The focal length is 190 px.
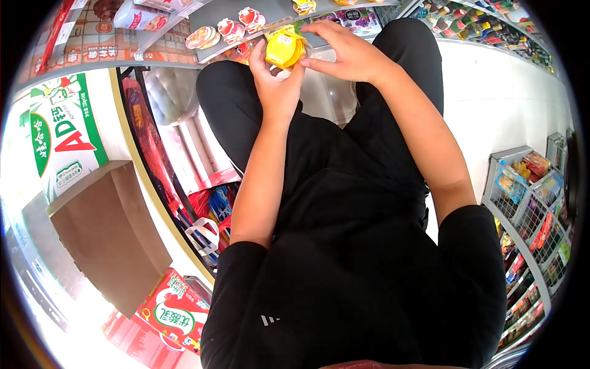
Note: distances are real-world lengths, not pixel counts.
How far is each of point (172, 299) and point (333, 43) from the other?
2.366 ft

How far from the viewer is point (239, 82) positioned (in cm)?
33.6

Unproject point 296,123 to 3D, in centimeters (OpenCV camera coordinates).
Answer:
(0.9, -11.9, 38.6)

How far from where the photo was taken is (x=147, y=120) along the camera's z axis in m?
0.370

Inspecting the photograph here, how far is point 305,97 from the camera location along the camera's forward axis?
85.4 cm

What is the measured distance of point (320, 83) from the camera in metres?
0.826

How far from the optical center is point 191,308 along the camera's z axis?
44.7cm

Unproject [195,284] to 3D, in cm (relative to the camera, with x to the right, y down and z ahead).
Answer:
(-31.8, 34.1, 49.0)

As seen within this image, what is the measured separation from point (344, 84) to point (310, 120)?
0.534m

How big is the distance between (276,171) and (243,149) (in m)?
0.087

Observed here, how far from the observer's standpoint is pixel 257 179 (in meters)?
0.332

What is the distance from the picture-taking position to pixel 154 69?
508 mm

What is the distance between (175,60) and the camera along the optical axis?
1.337ft

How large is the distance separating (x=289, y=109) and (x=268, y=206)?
0.577 ft

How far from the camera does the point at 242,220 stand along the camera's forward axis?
343 mm

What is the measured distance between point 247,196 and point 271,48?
0.880 feet

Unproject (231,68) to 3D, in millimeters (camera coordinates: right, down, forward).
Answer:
(-130, -240, 338)
